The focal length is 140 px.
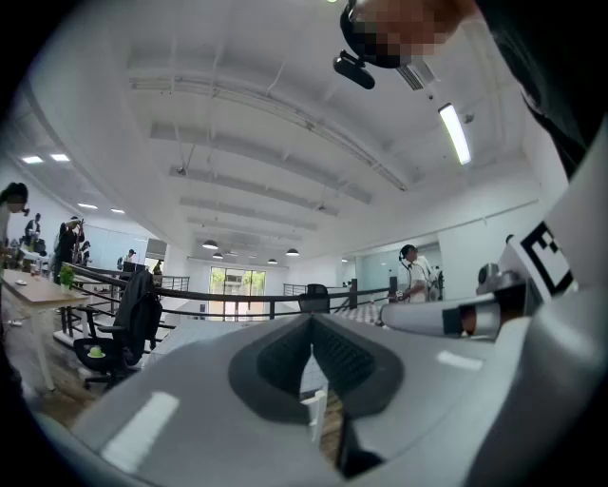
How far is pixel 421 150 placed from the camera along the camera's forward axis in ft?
6.74

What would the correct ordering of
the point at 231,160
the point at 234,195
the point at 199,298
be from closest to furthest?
the point at 199,298 → the point at 231,160 → the point at 234,195

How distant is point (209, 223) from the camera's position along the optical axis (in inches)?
188.35

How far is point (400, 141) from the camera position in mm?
2007

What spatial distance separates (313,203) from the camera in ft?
14.82

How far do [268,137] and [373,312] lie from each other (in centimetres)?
338.6

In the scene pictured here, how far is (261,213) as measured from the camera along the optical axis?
192.55 inches

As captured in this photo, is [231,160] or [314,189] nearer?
[231,160]

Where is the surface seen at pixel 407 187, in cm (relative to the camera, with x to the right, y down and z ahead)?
(248.8, -137.9, 299.1)

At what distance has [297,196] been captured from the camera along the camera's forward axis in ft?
13.84

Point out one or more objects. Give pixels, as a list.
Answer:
- chair [316,411]

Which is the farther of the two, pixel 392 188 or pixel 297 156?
pixel 392 188

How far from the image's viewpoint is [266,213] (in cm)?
498.1

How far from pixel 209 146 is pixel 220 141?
239mm

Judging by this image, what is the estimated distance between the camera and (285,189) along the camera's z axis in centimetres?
387.6

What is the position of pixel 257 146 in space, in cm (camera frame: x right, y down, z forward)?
(-94.8, -188.5, 240.7)

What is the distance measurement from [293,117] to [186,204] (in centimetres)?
415.6

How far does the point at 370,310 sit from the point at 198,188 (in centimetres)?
501.7
